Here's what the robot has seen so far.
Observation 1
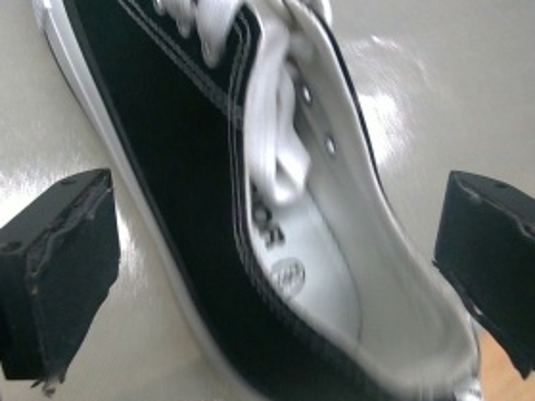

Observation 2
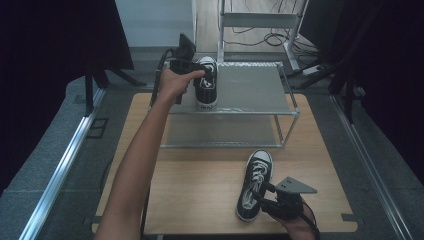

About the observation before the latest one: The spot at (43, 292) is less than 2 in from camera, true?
no
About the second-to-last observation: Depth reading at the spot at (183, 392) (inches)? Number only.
12.6
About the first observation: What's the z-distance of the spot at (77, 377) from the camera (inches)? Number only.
11.7
